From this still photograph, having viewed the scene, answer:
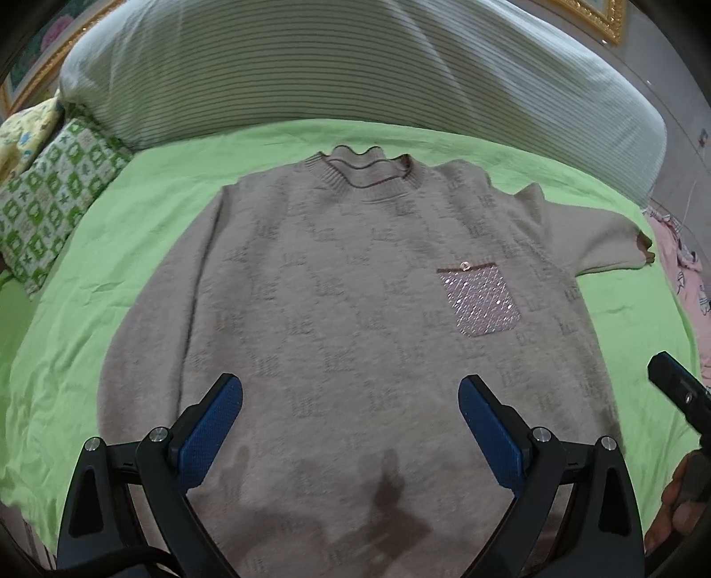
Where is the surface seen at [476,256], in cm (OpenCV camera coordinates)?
(14.6, -4.6, 29.7)

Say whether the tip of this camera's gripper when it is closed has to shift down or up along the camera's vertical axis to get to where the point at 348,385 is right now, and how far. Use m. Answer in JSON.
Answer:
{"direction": "down", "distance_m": 0.038}

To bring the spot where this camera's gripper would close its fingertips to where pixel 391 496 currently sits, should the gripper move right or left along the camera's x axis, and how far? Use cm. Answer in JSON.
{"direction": "right", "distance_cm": 3.1}

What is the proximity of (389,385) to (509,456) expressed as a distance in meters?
0.16

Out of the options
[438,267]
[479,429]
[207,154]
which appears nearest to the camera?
[479,429]

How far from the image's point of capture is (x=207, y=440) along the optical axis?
7.5 cm

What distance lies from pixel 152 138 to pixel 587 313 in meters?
0.84

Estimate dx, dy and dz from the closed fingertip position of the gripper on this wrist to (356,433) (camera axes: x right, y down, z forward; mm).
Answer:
(4, 74, 67)

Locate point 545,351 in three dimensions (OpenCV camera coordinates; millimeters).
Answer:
(207, 59, 236)

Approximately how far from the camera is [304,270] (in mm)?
276

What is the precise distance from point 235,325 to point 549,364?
31.5 centimetres

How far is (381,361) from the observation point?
232 mm

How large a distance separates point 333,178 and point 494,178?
0.809ft

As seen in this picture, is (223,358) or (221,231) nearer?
(223,358)

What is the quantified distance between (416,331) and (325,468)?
0.15 metres

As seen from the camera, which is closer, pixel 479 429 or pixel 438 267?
pixel 479 429

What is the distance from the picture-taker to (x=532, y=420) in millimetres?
200

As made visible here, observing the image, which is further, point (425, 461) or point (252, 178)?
point (252, 178)

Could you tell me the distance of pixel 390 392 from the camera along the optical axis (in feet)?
0.72

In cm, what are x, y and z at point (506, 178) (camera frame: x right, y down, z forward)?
(24.3, -18.3, 35.2)

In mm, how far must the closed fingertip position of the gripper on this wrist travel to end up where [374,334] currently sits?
116

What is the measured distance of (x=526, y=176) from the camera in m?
0.35

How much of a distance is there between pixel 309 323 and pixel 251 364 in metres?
0.06

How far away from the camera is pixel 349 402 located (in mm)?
209

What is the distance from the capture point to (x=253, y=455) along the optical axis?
0.577 feet

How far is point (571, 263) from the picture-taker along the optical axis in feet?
0.92

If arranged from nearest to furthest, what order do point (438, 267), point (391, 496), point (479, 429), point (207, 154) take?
1. point (479, 429)
2. point (391, 496)
3. point (438, 267)
4. point (207, 154)
